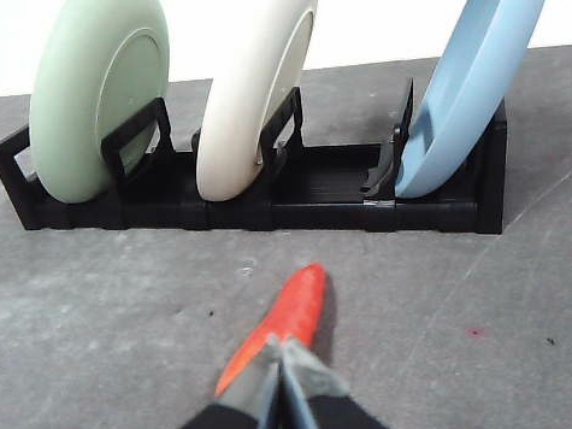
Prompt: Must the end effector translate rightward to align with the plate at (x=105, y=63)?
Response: No

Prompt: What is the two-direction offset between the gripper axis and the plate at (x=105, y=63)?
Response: Shift 12.4 centimeters left and 5.5 centimeters up.

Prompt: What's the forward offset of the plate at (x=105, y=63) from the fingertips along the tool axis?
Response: About 29.3 centimeters, forward only.

